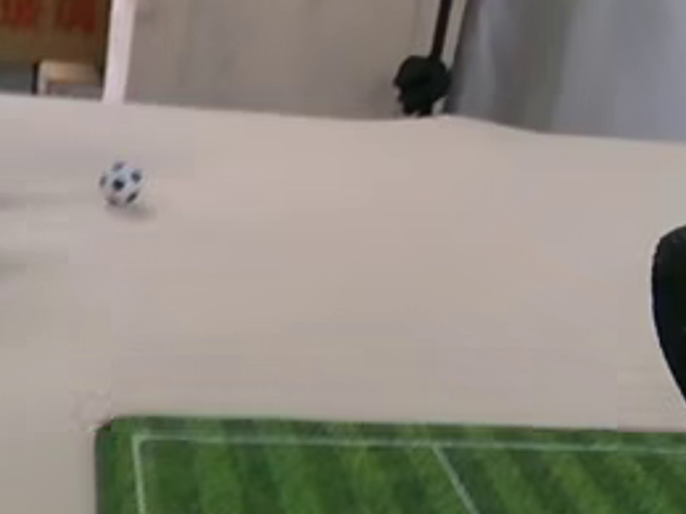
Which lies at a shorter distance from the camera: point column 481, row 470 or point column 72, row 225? point column 481, row 470
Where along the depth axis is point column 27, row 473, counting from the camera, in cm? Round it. 32
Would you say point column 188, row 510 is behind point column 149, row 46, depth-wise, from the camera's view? No
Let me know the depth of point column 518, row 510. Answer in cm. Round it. 35
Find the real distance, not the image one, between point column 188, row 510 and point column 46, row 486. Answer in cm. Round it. 4
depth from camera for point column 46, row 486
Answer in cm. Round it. 31
